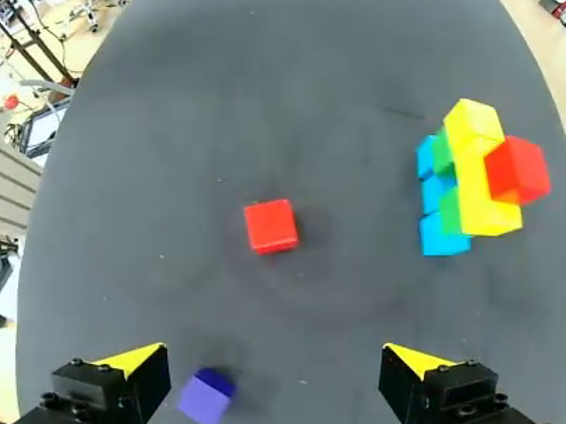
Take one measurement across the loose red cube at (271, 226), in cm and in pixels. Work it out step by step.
Real size ≈ 3.3 cm
Opposite edges: (246, 231), (295, 223)
Size in pixels = √((295 − 246)² + (231 − 223)²) = 50 px
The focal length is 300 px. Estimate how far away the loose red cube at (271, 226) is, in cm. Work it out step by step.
Depth = focal length × real size / size in pixels = 300 × 3.3 / 50 = 19.8 cm
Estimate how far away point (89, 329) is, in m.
0.208
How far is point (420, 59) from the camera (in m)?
0.263
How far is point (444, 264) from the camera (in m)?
0.222
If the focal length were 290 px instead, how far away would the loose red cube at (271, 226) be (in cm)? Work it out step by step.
Depth = focal length × real size / size in pixels = 290 × 3.3 / 50 = 19.1 cm
